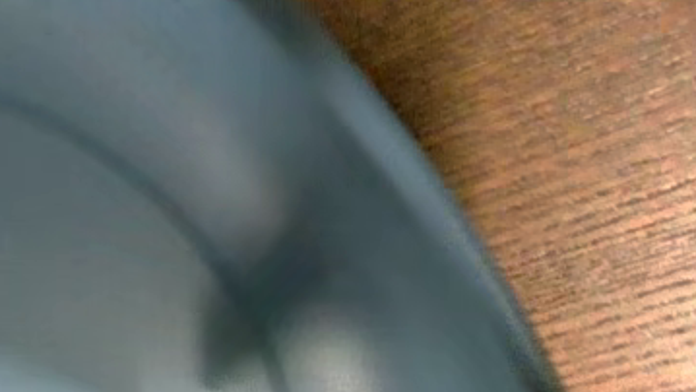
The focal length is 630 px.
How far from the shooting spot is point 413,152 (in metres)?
0.084

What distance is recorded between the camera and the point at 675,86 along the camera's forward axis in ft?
0.257

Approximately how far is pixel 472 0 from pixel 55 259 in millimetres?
70

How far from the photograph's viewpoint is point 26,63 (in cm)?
8.4

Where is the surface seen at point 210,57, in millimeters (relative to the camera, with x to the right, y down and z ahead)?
(-18, -17, 80)

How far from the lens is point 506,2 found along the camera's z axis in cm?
7.9

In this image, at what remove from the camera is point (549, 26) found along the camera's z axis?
79 millimetres

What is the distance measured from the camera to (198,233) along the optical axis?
88 mm

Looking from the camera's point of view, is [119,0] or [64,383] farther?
[64,383]

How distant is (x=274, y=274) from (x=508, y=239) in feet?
0.108

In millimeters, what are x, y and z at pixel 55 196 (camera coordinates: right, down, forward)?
(-43, 0, 91)

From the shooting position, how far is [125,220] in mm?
90

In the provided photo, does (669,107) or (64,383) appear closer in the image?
(669,107)

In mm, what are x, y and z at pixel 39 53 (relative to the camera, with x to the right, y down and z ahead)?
(-41, -19, 83)

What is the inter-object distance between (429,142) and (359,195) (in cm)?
1.2

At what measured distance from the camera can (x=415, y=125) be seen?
0.279 ft

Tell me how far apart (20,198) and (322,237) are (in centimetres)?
4.7

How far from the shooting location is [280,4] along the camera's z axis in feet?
0.265

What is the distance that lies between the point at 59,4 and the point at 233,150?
29 millimetres
